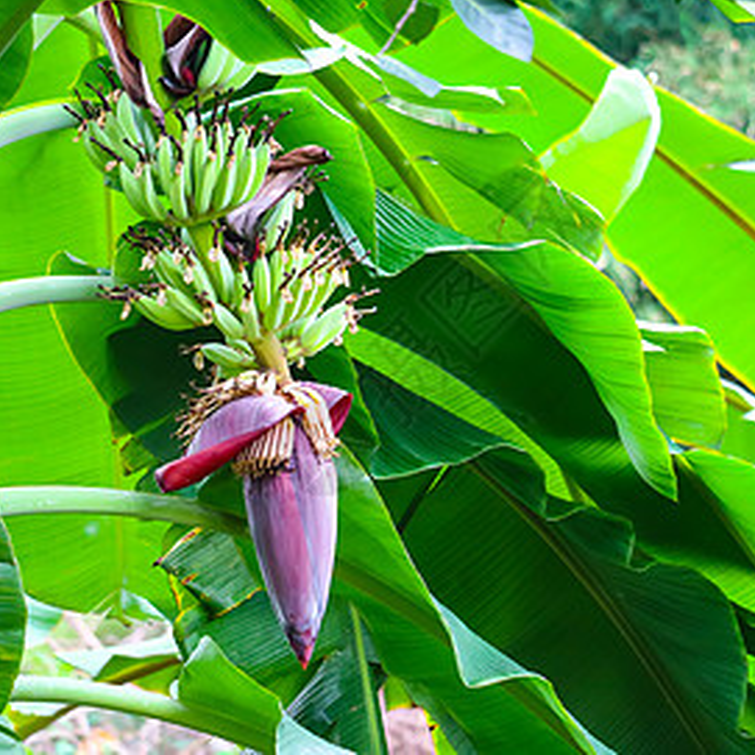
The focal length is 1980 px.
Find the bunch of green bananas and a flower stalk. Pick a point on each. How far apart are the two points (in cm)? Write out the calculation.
Bunch of green bananas: pixel (243, 291), depth ≈ 224.3 cm
Flower stalk: pixel (238, 293), depth ≈ 224.6 cm
Offset in the image plane ≈ 0.7 cm
Depth offset = 224.6 − 224.3 = 0.3 cm
Distance = √(offset in the image plane² + depth offset²) = √(0.7² + 0.3²) = 0.8 cm
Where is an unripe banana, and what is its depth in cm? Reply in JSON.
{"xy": [240, 168], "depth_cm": 226.3}
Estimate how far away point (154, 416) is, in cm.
271.3
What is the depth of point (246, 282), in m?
2.243
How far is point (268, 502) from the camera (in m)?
2.149
